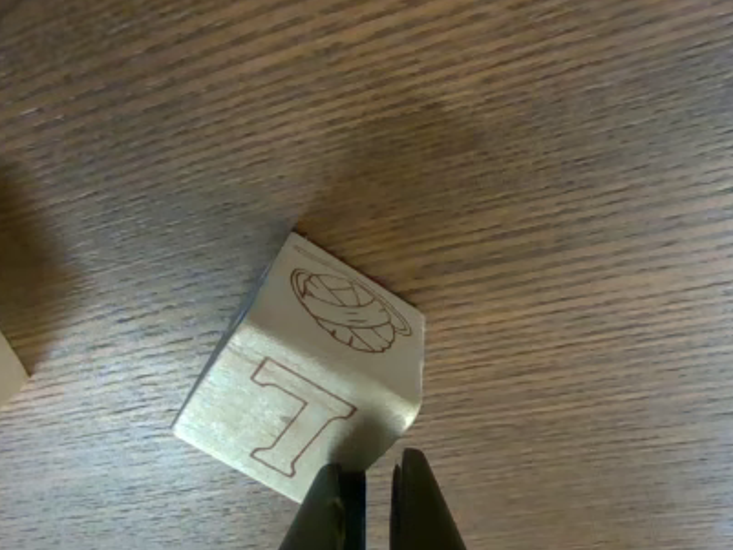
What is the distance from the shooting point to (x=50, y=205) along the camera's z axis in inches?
4.46

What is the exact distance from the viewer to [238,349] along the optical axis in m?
0.09

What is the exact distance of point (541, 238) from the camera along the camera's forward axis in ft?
0.34

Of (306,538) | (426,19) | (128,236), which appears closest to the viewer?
(306,538)

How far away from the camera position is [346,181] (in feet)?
0.34

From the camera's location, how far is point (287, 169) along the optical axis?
0.10 metres

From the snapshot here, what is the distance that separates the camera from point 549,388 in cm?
11.9

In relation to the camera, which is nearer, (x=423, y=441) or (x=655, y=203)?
(x=655, y=203)

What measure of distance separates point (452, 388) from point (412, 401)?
33 millimetres

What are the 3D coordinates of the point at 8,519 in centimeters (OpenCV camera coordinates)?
(-10.2, 6.9, 16.4)

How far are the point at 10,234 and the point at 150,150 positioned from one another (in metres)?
0.04

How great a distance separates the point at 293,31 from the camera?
0.09m

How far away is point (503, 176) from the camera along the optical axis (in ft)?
0.33

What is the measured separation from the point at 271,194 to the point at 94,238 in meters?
0.04

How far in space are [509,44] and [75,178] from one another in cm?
8.0

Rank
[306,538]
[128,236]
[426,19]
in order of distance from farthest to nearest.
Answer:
[128,236] → [426,19] → [306,538]

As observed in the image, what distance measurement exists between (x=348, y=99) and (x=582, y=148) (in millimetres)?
39

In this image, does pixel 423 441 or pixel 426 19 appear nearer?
pixel 426 19

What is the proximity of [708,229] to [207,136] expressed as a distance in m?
0.09

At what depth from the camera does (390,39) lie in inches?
3.62

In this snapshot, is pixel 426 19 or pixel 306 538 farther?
pixel 426 19

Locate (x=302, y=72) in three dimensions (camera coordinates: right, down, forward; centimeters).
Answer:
(-1.0, -3.3, 9.6)

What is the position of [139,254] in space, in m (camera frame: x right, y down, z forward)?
(-0.045, -0.004, 0.116)
